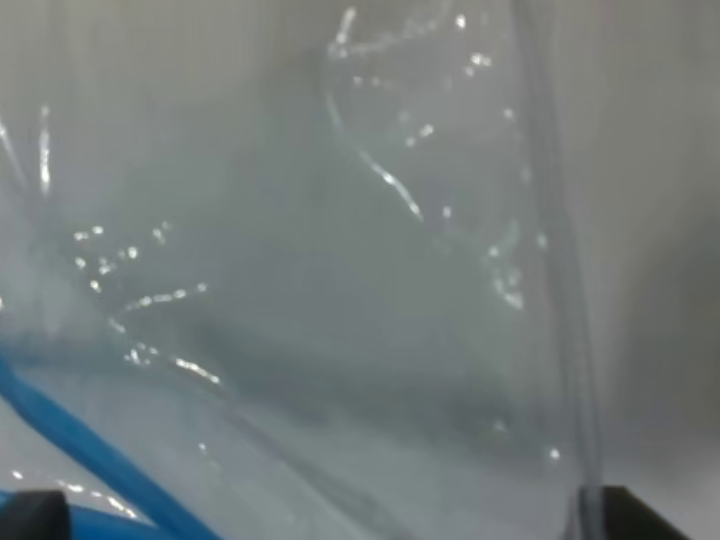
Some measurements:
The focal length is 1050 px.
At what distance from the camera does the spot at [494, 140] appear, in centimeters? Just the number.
15

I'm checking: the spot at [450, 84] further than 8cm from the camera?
yes

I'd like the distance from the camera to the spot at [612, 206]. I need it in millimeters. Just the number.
139

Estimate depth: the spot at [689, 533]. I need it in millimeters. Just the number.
142

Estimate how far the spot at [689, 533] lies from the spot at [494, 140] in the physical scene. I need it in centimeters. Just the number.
6

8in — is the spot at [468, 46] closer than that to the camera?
yes

